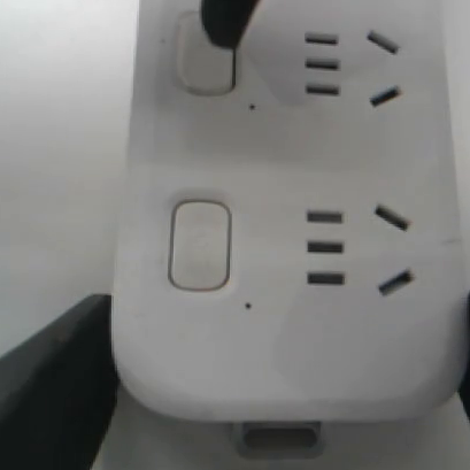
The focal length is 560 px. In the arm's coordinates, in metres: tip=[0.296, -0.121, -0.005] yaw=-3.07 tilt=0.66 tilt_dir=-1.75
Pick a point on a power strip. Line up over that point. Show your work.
Power strip: pixel (286, 337)
Where the gripper would land: (291, 357)
Offset right in the image: about -0.005 m
Offset up in the image: about 0.002 m
Image right, in the arm's axes = (cos(yaw), sin(yaw)) = (cos(-3.07), sin(-3.07)) = (-0.997, -0.072)
Image up, in the arm's axes = (-sin(yaw), cos(yaw)) = (0.072, -0.997)
Move = offset right * image right + offset up * image up = -0.005 * (-0.997, -0.072) + 0.002 * (0.072, -0.997) = (0.005, -0.002) m
Goal = tip + move = (0.296, -0.121) + (0.005, -0.002) = (0.301, -0.123) m
Distance to move = sqrt(0.005^2 + (-0.002)^2) = 0.005 m
Already lined up (within 0.02 m)? 0.005 < 0.02, so yes
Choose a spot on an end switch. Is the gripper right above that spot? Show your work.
End switch: pixel (200, 245)
Where the gripper would land: (291, 357)
Offset right in the image: about -0.021 m
Offset up in the image: about 0.020 m
Image right, in the arm's axes = (cos(yaw), sin(yaw)) = (cos(-3.07), sin(-3.07)) = (-0.997, -0.072)
Image up, in the arm's axes = (-sin(yaw), cos(yaw)) = (0.072, -0.997)
Move = offset right * image right + offset up * image up = -0.021 * (-0.997, -0.072) + 0.020 * (0.072, -0.997) = (0.022, -0.018) m
Goal = tip + move = (0.296, -0.121) + (0.022, -0.018) = (0.318, -0.139) m
Distance to move = sqrt(0.022^2 + (-0.018)^2) = 0.028 m
Lined up (within 0.02 m)? 0.028 >= 0.02, so no
